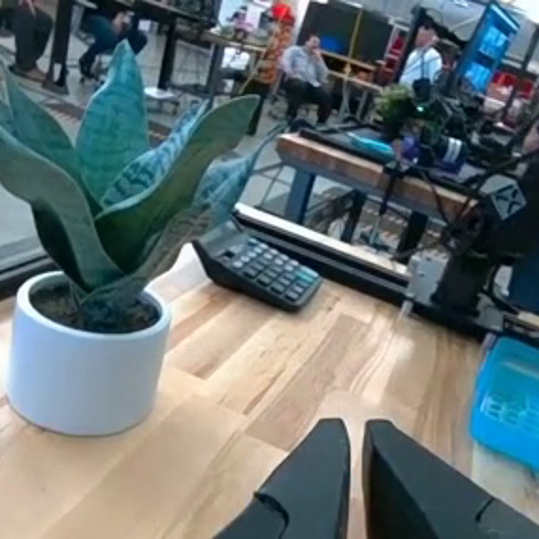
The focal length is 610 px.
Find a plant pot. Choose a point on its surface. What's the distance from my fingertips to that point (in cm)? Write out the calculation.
Where the fingertips would meet: pixel (366, 452), depth ~ 11.0 cm
Plant pot: pixel (81, 374), depth ~ 37.3 cm
Ahead = object depth - fingertip depth = 37.3 - 11.0 = 26.3 cm
Right of the fingertips ~ -14.9 cm
Down from the fingertips ~ -0.2 cm
Total distance = sqrt(ahead**2 + right**2 + down**2) = sqrt(26.3**2 + (-14.9)**2 + (-0.2)**2) = 30.2 cm
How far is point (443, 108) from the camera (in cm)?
175.8
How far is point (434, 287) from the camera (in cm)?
79.0
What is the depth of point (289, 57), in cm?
422.9
